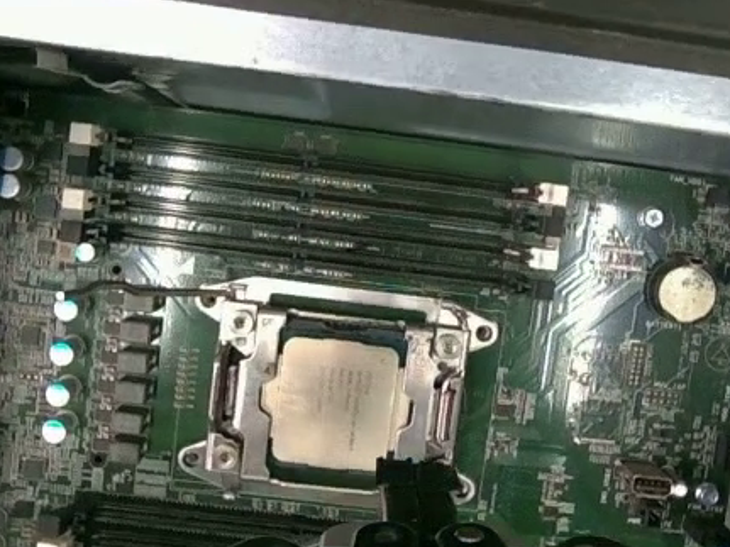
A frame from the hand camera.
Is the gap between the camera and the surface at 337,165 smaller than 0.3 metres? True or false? true
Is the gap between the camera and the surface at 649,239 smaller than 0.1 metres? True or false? false
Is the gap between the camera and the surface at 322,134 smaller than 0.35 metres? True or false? true
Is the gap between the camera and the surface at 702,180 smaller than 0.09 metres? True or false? false
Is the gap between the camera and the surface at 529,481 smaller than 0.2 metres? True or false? false
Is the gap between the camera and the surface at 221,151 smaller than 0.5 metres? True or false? true
